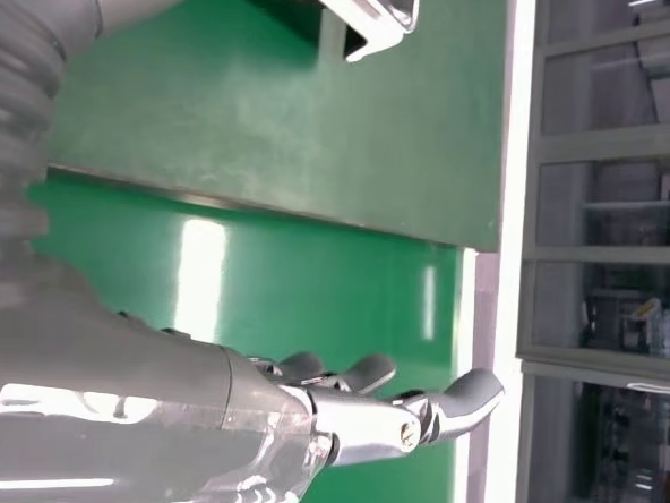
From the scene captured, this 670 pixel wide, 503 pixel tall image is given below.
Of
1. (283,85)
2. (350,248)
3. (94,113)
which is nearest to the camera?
(94,113)

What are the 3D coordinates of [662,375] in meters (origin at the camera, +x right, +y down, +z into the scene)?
(1.453, 0.549, 2.029)

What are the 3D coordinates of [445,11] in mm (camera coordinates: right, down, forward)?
(127, -275, 556)

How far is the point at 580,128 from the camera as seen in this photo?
2380 mm

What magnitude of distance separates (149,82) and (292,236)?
0.605 ft

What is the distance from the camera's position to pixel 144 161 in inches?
11.28

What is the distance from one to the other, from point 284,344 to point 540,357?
228.0 centimetres

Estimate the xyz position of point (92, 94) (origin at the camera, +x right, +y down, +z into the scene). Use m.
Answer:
(-0.125, -0.081, 0.264)

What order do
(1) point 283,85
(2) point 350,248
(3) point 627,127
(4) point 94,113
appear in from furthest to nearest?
(3) point 627,127, (2) point 350,248, (1) point 283,85, (4) point 94,113

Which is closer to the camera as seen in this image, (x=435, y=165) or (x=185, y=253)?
(x=185, y=253)

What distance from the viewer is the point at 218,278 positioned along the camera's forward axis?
14.94 inches

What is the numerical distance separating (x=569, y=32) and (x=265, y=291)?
263.5 centimetres

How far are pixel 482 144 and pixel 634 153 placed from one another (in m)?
2.005

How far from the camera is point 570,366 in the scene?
226.1 centimetres

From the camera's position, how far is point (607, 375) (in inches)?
84.40

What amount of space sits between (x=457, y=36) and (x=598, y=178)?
7.022ft

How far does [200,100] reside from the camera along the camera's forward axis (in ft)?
1.032

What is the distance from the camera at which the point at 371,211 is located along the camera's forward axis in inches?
17.90

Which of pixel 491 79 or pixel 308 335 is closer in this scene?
pixel 308 335

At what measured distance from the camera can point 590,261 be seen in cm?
226.8

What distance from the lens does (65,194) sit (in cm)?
29.5

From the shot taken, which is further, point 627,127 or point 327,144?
point 627,127

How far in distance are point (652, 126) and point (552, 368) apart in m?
1.233
